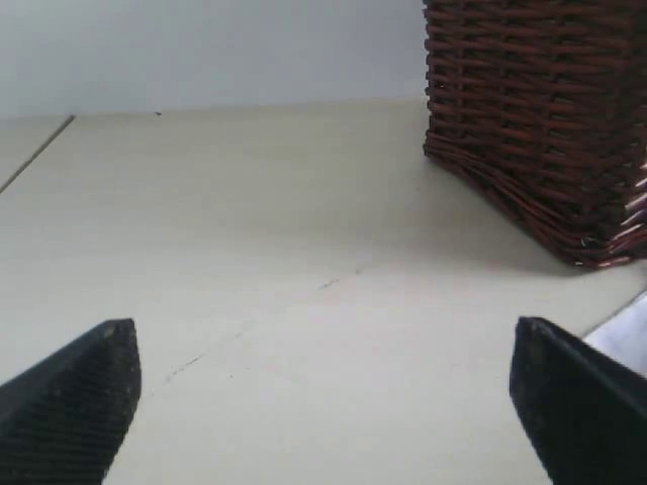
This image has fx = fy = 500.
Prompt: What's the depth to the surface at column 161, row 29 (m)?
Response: Roughly 0.613 metres from the viewpoint.

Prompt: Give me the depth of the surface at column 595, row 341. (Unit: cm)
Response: Around 31.9 centimetres.

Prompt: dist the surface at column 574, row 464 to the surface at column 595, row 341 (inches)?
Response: Somewhere around 10.2 inches.

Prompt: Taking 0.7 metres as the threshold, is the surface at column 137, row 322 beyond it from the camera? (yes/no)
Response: no

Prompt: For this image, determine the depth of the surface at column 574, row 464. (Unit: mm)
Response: It's roughly 94 millimetres from the lens.

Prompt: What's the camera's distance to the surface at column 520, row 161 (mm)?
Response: 428 millimetres.

